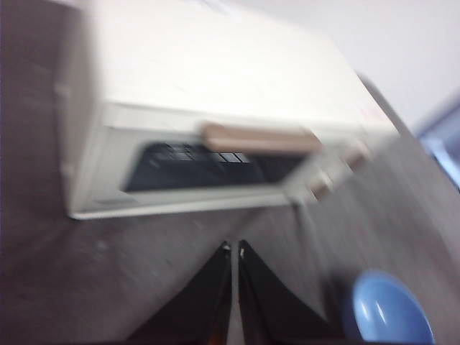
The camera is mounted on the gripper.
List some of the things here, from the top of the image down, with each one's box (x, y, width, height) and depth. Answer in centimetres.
white toy microwave: [56, 0, 341, 219], 25.1 cm
blue bowl: [343, 270, 92, 74], 48.8 cm

